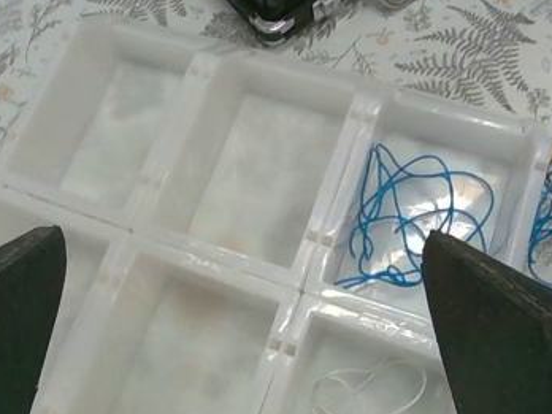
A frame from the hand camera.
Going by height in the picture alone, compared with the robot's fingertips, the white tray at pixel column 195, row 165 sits higher.
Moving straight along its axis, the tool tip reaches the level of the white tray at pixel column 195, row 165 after 218 mm.
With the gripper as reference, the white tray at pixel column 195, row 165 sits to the left.
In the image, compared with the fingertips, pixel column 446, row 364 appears lower.
